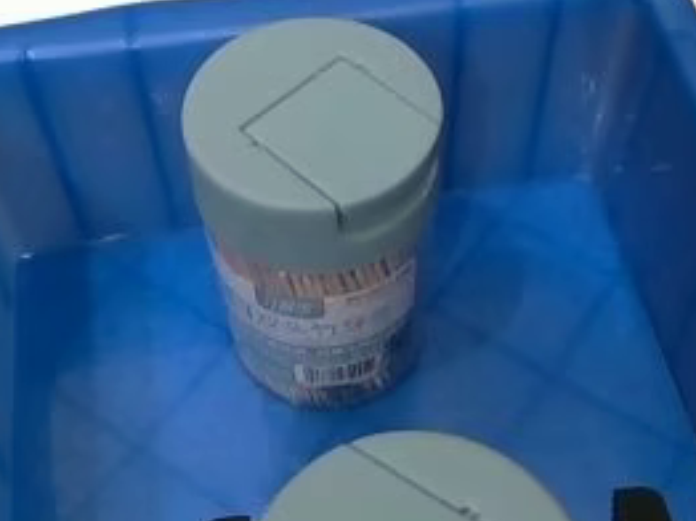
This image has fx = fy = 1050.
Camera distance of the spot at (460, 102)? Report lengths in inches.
Approximately 10 in
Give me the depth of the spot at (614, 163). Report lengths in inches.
Approximately 11 in
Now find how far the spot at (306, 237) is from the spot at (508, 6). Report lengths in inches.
Approximately 3 in
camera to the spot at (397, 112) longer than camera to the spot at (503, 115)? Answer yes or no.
No
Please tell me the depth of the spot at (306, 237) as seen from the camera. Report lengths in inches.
Approximately 7 in
